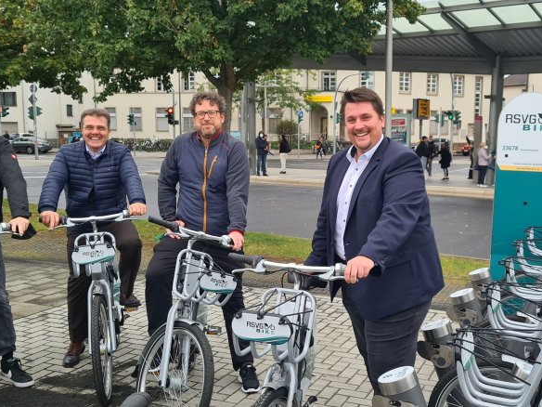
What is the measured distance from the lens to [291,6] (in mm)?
12989

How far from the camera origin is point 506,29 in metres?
17.1

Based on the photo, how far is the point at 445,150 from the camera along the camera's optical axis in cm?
2467

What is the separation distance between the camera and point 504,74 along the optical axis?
66.0ft

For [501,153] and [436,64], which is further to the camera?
[436,64]

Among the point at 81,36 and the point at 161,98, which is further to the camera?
the point at 161,98

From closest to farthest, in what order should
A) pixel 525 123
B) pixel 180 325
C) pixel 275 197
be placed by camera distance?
pixel 180 325
pixel 525 123
pixel 275 197

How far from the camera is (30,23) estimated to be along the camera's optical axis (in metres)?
13.0

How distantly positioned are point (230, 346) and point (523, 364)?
7.86ft

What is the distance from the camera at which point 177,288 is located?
390 centimetres

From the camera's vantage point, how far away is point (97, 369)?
4.14 meters

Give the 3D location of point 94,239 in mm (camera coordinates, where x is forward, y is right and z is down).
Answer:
(4560, -1232, 250)

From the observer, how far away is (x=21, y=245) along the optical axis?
10279 mm

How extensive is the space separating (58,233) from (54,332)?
5722 mm

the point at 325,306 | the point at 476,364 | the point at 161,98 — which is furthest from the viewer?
the point at 161,98

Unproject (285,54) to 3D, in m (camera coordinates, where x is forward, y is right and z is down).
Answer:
(14.18, 0.33, -3.32)

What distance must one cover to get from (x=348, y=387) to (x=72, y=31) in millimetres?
10031

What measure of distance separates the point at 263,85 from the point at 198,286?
46343 mm

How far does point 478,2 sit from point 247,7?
6477mm

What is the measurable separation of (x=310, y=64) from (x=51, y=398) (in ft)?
65.2

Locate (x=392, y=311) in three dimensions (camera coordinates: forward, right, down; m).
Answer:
(3.03, 0.58, 0.52)

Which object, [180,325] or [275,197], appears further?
[275,197]

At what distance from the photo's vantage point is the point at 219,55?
1248cm
